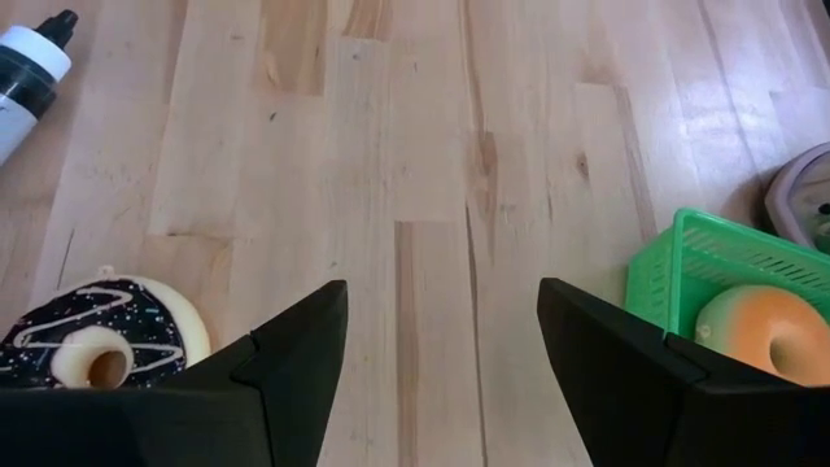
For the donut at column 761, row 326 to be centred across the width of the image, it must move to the left.
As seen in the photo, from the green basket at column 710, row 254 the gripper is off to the left.
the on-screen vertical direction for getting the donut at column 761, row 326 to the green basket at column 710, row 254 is up
